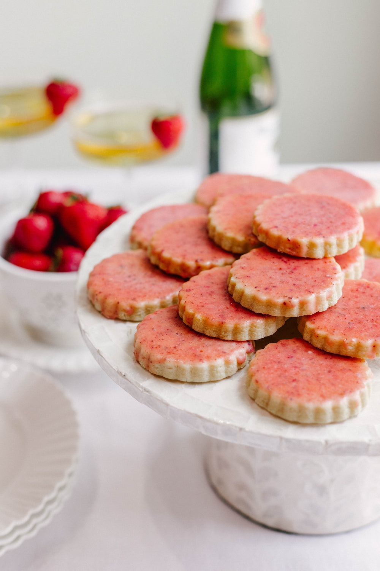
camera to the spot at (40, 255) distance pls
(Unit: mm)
633 millimetres
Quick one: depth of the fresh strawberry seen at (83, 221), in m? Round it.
0.62 metres
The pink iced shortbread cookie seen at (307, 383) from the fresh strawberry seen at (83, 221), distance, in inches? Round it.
10 inches
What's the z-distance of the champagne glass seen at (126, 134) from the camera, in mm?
810 millimetres
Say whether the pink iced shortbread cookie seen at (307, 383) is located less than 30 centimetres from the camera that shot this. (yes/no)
no
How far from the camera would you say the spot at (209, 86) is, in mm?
806 millimetres
